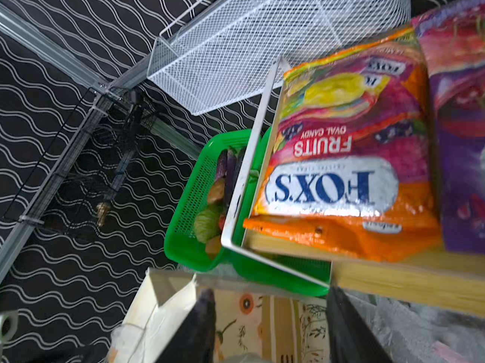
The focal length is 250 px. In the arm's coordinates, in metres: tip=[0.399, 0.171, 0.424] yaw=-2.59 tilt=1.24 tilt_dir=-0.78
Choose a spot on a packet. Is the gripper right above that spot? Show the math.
Packet: at (345, 198)
Where the gripper would land: (434, 357)
Offset right in the picture ≈ 0.022 m (measured in the arm's xy plane; from this camera angle, the point appears left of the landing spot)
Offset up in the picture ≈ 0.063 m
Picture right, in the arm's axes = (cos(yaw), sin(yaw)) = (cos(-2.59), sin(-2.59)) = (-0.852, -0.524)
Picture up, in the arm's axes = (-sin(yaw), cos(yaw)) = (0.524, -0.852)
Move = offset right × picture right + offset up × picture up = 0.022 × (-0.852, -0.524) + 0.063 × (0.524, -0.852) = (0.014, -0.065) m
Goal = tip + move = (0.399, 0.171) + (0.014, -0.065) = (0.413, 0.106) m
Length of the move = √(0.014² + (-0.065)²) = 0.066 m
Lined up (within 0.02 m)? 0.066 ≥ 0.02, so no
